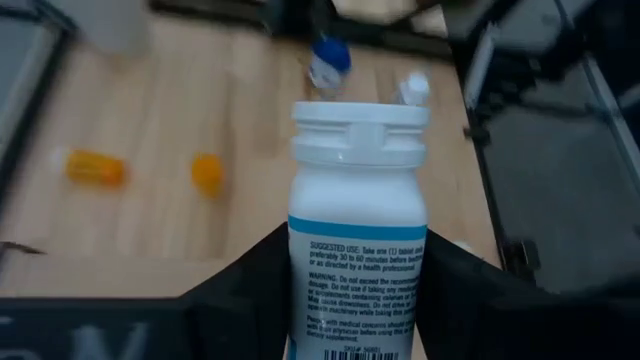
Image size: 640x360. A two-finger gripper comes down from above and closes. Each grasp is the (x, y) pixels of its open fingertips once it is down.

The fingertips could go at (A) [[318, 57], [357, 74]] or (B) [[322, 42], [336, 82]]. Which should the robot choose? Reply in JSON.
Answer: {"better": "B", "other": "finger_hits_object"}

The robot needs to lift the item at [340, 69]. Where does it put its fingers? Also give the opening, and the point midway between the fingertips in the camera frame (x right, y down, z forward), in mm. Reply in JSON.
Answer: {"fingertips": [[312, 45], [349, 78]], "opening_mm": 88, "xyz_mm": [15, -206, 549]}

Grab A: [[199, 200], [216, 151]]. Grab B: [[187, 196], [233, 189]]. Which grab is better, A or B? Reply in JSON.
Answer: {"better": "A", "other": "slips"}

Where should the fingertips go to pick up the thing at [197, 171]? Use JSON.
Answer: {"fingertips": [[184, 178], [229, 171]]}

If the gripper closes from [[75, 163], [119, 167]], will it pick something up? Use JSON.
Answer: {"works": false, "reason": "too_narrow"}

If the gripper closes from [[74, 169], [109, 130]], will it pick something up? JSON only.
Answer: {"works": false, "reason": "finger_hits_object"}

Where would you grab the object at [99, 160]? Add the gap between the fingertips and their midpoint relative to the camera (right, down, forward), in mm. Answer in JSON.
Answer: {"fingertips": [[61, 175], [129, 169]], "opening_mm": 82, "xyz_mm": [-309, -15, 440]}

